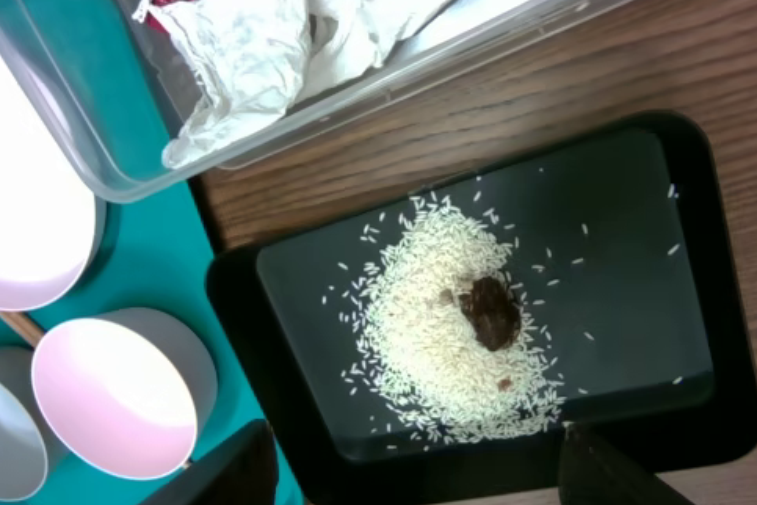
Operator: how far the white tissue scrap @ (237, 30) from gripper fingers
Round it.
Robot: Around 21 cm.
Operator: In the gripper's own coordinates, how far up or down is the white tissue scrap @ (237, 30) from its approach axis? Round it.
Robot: 7 cm up.
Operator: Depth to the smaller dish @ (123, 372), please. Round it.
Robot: Around 35 cm.
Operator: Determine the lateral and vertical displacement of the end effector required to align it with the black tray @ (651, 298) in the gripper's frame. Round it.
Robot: 13 cm right; 6 cm down.
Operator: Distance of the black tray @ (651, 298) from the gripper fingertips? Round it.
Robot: Around 23 cm.
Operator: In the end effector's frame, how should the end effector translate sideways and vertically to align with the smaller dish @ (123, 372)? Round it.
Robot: 20 cm left; 14 cm down.
